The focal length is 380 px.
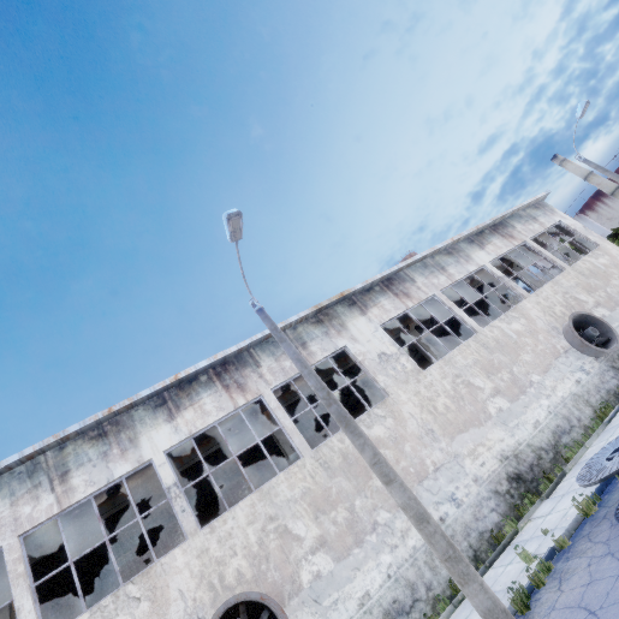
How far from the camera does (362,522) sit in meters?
12.2

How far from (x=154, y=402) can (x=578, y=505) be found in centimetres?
1274

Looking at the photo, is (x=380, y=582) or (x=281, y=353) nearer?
(x=380, y=582)

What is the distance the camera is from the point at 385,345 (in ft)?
53.8

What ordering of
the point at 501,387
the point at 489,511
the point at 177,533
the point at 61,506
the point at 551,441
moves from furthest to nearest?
the point at 177,533 → the point at 501,387 → the point at 551,441 → the point at 489,511 → the point at 61,506

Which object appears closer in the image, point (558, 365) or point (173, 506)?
point (173, 506)

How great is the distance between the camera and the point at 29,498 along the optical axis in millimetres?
11052

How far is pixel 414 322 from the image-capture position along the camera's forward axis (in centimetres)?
2078

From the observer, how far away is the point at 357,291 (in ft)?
58.5

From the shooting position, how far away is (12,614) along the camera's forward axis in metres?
11.7

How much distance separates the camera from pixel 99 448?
12.1 metres

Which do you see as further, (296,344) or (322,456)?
(296,344)

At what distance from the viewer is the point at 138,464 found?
12.1 m

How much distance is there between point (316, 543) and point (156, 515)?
15.9 meters

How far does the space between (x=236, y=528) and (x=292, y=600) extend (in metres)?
2.32

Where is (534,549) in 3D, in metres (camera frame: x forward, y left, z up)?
(10.19, -5.55, -5.95)

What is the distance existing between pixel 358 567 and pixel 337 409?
5411 mm

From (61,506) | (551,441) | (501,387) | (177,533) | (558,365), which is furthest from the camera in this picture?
(177,533)

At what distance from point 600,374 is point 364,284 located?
10.7 meters

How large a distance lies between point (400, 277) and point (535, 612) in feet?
44.5

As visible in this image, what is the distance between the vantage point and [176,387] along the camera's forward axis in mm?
13792

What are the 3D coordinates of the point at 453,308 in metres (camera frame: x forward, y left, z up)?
(18.37, -6.71, 0.09)

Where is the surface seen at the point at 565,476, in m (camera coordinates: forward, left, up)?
(13.43, -8.40, -5.48)
